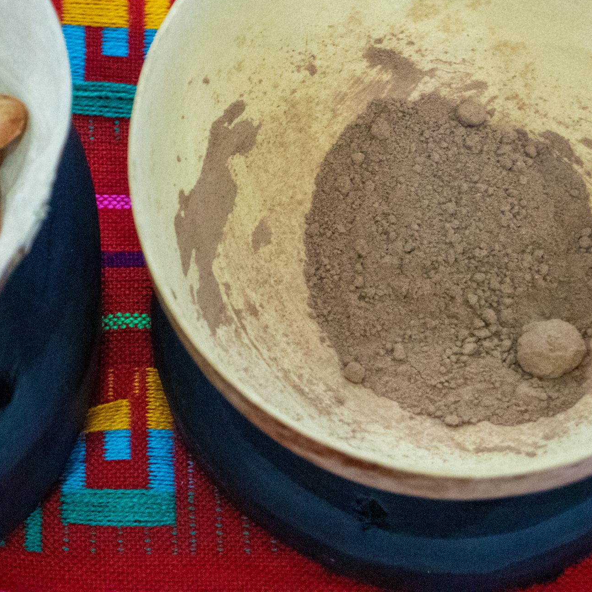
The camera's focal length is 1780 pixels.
the clump of cocoa powder at pixel [451, 259] width (real): 0.067 metres.
the clump of cocoa powder at pixel [451, 259] distance from viewpoint: 0.404 metres.
